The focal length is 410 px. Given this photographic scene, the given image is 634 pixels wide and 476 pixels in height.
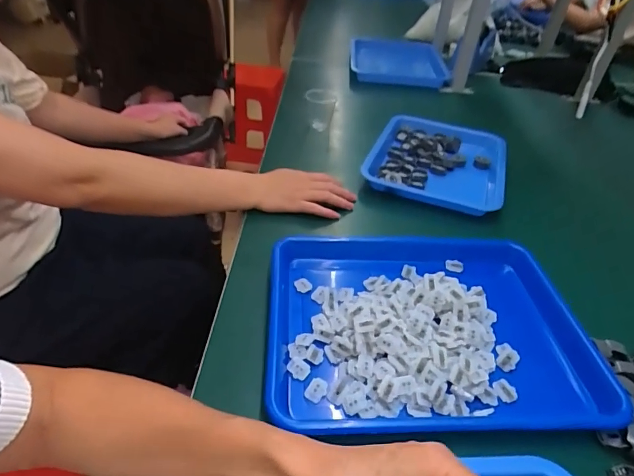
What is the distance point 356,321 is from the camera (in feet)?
1.357

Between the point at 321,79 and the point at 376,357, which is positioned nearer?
the point at 376,357

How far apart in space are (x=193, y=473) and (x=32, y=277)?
501mm

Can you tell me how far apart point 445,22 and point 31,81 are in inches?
41.79

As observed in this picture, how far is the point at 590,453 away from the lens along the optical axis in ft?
1.147

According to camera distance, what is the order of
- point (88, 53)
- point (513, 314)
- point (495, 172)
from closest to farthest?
point (513, 314) < point (495, 172) < point (88, 53)

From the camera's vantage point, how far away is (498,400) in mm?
384

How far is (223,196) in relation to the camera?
0.557 meters

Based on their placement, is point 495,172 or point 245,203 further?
point 495,172

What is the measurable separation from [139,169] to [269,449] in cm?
37.2

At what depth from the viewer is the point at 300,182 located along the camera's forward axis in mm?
594

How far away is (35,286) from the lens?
61.4 cm

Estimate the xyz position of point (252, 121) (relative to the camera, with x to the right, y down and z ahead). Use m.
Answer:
(-0.314, -0.573, 1.997)

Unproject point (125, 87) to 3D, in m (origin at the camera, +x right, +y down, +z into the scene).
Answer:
(-0.656, -0.514, 1.394)

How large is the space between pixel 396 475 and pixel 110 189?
424 millimetres

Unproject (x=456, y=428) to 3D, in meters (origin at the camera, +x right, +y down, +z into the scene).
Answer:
(0.117, 0.160, 0.342)

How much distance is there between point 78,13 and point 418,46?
985mm

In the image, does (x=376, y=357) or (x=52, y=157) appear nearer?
(x=376, y=357)

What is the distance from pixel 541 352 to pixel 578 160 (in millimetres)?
800

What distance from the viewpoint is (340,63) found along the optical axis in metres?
1.127

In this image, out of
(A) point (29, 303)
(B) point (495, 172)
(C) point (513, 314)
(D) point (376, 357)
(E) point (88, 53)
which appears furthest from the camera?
(E) point (88, 53)

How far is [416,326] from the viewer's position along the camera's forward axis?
41.7 cm

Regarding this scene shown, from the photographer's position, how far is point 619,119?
1.037 metres
